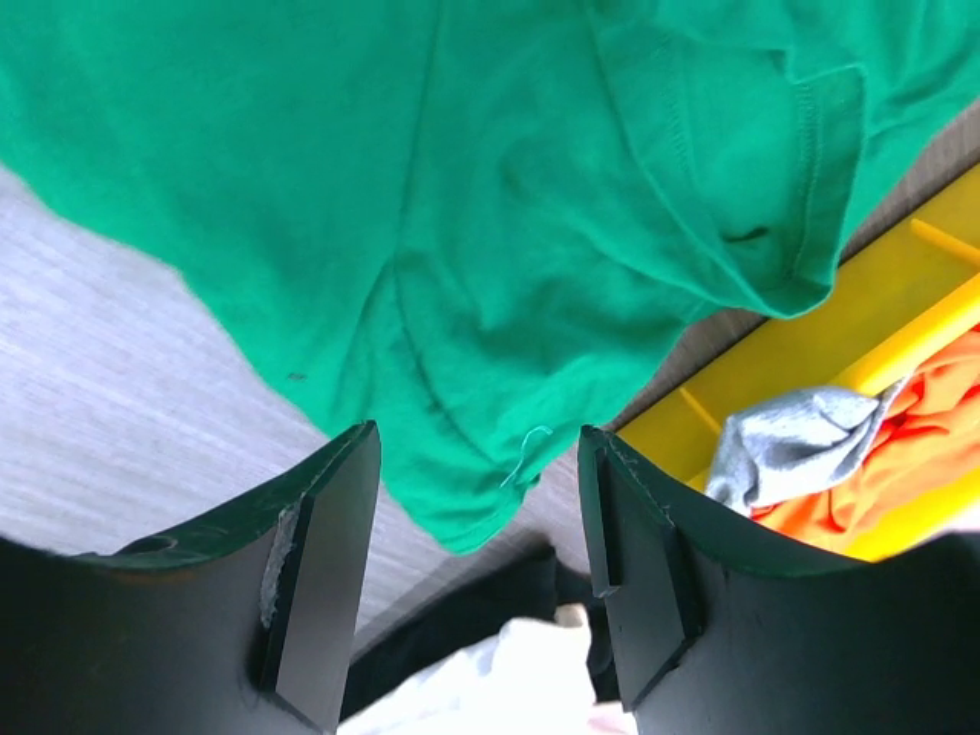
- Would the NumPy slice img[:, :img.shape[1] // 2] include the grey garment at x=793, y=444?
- no
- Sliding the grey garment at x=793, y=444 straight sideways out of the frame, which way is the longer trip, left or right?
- left
